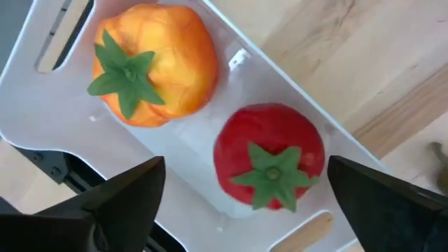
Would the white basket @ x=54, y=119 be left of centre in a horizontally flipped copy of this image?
no
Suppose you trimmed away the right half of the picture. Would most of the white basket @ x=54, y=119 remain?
yes
